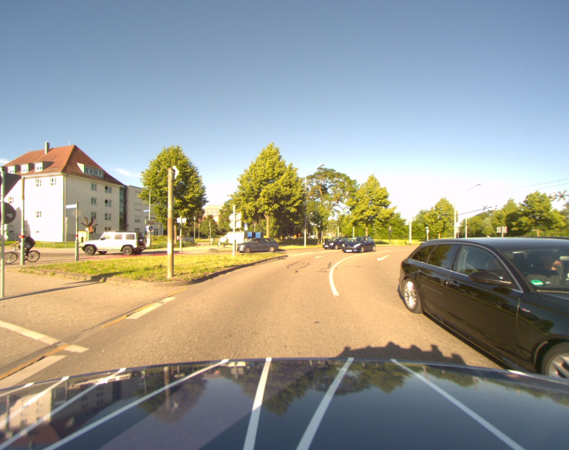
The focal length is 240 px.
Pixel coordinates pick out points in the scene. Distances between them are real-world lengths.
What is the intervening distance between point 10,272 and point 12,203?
49967 millimetres

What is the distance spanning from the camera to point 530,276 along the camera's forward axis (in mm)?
4041

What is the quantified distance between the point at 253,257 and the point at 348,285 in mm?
8464

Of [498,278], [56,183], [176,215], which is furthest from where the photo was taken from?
[56,183]

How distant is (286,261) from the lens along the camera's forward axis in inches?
659

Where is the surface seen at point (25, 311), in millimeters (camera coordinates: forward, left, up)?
(5075, 5930, -1959)

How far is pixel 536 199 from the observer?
43.6 m

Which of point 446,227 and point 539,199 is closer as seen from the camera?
point 539,199

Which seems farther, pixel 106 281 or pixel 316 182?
pixel 316 182

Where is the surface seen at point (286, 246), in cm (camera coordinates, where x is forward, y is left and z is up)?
(3700, -13, -335)

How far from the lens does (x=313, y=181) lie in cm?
4803

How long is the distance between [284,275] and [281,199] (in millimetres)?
17012

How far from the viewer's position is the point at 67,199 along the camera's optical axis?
39027 mm

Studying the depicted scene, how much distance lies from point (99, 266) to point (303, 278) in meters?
9.89

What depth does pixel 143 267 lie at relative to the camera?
35.6ft

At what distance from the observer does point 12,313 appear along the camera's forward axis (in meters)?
4.96

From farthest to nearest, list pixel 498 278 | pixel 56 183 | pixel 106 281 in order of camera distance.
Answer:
pixel 56 183 > pixel 106 281 > pixel 498 278

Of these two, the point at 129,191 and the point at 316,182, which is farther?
the point at 129,191

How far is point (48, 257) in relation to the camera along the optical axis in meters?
17.3

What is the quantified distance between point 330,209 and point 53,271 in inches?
1445

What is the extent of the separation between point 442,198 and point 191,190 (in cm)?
5210

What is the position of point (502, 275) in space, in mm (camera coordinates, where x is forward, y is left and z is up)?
(4059, -3437, -808)

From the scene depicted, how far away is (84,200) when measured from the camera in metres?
41.7
